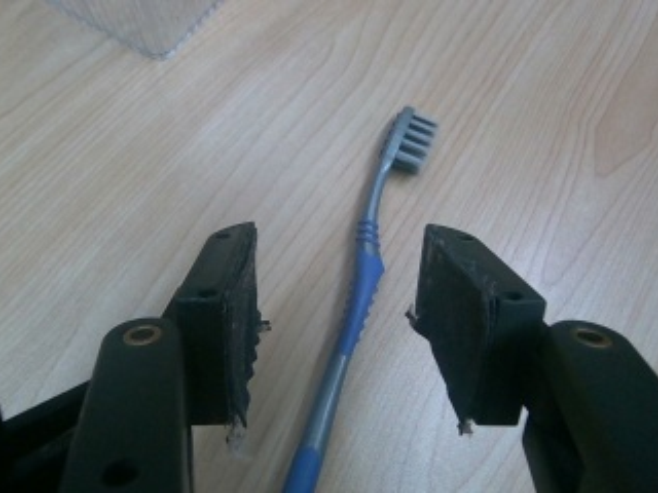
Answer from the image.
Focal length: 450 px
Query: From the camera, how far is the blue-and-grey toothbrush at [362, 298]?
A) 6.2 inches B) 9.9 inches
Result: A
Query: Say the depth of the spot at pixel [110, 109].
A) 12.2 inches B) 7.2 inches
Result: B
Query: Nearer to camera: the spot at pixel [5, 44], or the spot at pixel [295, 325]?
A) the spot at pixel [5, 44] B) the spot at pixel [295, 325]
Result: B
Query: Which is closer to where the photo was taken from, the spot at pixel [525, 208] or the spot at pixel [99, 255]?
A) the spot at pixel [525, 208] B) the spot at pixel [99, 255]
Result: B
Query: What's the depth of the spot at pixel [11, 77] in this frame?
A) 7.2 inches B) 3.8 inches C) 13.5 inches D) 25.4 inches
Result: A
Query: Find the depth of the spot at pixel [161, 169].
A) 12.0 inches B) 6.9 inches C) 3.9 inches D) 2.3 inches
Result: B
